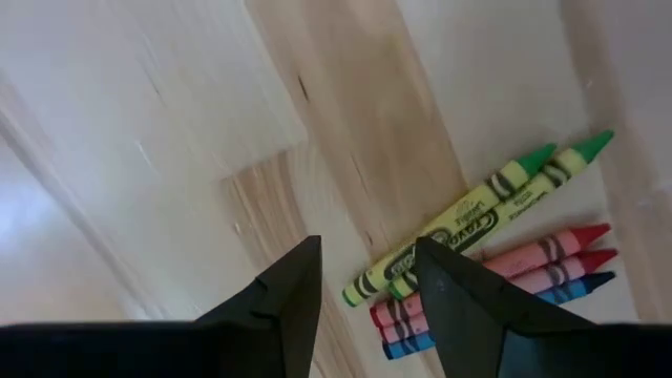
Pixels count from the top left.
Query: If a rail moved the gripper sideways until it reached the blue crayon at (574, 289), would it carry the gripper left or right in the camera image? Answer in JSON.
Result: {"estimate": "right"}
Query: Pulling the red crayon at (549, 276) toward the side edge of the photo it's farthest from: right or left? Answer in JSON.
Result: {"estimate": "left"}
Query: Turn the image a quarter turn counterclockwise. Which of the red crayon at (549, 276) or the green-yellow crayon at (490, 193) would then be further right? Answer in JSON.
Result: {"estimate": "the red crayon"}
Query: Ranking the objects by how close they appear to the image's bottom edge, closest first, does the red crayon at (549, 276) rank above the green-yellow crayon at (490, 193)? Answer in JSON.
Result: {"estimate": "yes"}
